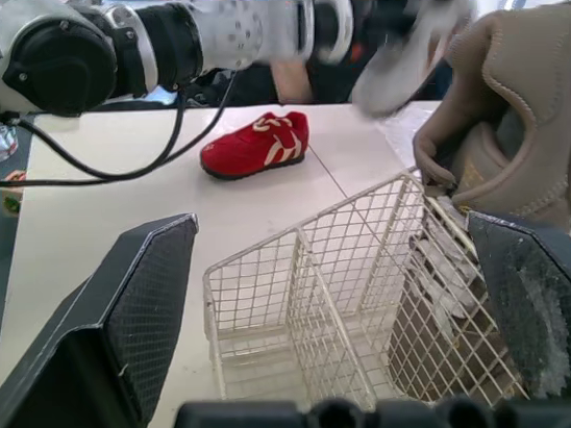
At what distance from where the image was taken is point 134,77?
11.80 inches

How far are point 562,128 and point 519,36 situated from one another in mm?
43

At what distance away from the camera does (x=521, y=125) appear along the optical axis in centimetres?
19.7

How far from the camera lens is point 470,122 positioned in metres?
0.227

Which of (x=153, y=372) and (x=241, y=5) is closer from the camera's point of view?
(x=153, y=372)

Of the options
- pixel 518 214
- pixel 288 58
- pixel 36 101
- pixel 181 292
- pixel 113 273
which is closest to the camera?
pixel 113 273

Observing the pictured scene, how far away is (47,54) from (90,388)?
0.836 ft

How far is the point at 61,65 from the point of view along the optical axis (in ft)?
0.850

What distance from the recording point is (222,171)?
0.537m

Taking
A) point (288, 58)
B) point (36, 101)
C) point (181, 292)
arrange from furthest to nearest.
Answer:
point (288, 58) → point (36, 101) → point (181, 292)

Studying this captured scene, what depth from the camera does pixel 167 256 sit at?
0.082 m

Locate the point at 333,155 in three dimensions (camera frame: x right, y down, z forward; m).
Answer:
(0.076, -0.091, 0.633)

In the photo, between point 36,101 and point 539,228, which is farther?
point 36,101

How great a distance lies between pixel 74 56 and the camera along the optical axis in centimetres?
26.0

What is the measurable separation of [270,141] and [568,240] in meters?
0.500

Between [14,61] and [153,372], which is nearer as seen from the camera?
[153,372]

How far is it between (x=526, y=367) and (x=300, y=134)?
0.525 meters

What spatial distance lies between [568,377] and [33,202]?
524 mm

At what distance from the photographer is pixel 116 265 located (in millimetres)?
69

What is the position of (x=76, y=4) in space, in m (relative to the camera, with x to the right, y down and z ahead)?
(-0.144, -0.144, 0.285)

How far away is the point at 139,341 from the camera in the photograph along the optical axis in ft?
0.223

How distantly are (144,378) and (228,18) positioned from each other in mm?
320

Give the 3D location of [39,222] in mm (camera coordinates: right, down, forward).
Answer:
(-266, 9, 449)
